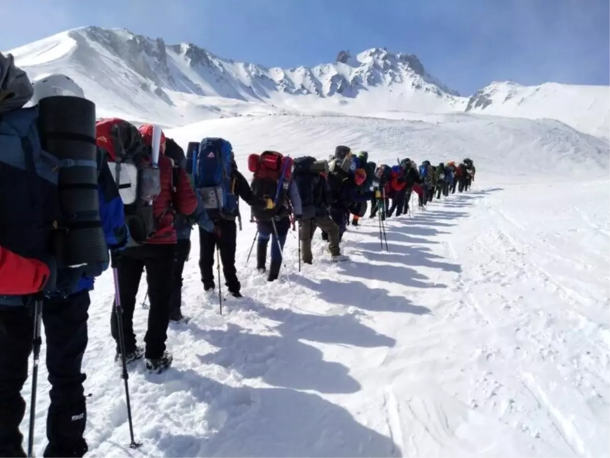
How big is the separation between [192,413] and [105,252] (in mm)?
1642

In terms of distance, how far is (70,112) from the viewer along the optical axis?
2.24 metres

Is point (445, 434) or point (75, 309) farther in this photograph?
point (445, 434)

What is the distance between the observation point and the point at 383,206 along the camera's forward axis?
463 inches

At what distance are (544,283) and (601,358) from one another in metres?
2.50

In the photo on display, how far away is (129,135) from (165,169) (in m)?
0.59

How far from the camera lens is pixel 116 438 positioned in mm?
3023

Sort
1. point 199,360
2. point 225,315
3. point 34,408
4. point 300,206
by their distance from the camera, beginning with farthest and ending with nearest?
point 300,206
point 225,315
point 199,360
point 34,408

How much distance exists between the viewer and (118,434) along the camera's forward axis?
306 centimetres

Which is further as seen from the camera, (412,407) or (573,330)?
(573,330)

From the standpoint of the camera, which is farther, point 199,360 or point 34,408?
point 199,360

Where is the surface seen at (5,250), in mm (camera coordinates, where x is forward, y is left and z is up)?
(1903, 1386, -98)

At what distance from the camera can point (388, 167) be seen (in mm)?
14266

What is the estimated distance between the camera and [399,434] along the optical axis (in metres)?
3.14

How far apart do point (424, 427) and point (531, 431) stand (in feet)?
2.59

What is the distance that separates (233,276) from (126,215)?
113 inches

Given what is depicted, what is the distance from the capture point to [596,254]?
7.96 metres

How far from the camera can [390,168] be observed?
1448 cm

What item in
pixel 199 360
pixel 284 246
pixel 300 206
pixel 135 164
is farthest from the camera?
pixel 284 246

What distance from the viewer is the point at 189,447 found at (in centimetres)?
298

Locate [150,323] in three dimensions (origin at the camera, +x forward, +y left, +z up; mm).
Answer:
(3912, 1466, -896)

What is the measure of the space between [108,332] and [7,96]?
347cm

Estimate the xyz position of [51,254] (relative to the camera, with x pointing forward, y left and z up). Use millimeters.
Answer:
(2262, 1392, -141)
